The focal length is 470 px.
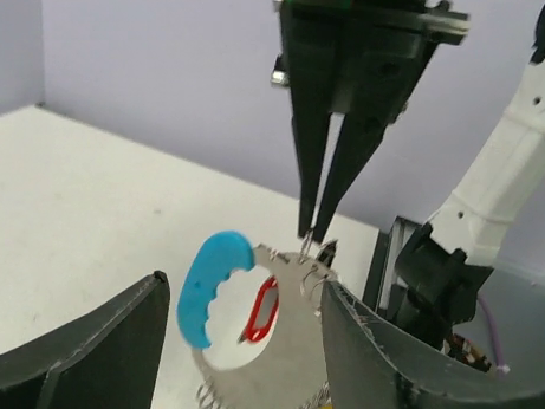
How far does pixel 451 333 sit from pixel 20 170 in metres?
0.65

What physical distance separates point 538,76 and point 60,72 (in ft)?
2.73

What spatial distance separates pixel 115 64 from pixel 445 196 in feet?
2.10

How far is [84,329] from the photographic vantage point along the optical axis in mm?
95

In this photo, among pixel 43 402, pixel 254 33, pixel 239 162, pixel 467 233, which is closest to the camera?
pixel 43 402

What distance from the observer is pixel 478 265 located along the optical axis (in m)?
0.47

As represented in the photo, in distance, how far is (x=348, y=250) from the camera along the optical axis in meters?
0.71

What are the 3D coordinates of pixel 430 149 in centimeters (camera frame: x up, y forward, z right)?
(8.8, 76.6, 25.6)

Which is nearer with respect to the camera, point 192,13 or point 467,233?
point 467,233

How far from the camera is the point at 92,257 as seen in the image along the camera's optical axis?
563mm

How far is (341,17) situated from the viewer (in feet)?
0.63

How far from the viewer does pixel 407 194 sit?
0.81m

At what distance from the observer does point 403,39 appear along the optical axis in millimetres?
192

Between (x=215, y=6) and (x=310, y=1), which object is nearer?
(x=310, y=1)

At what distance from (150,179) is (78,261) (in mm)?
240

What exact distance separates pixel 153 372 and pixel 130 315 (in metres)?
0.03

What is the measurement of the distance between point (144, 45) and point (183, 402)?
0.65 metres

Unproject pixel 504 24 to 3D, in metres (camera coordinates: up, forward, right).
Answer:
(0.249, 0.667, 0.321)

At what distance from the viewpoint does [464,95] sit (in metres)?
0.72

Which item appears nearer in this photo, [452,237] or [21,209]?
[452,237]

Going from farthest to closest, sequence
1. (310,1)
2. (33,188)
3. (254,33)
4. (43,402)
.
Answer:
(254,33)
(33,188)
(310,1)
(43,402)

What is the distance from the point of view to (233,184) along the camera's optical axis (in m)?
0.81

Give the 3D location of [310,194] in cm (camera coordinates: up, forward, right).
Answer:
(0.5, 24.8, 2.0)
